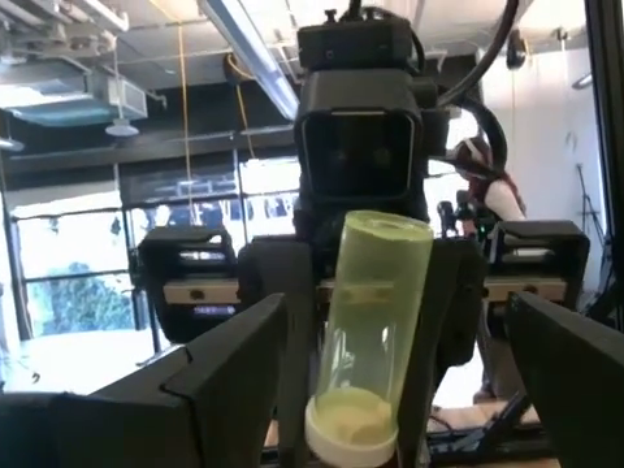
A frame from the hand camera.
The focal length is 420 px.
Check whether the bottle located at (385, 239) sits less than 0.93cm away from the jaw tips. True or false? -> False.
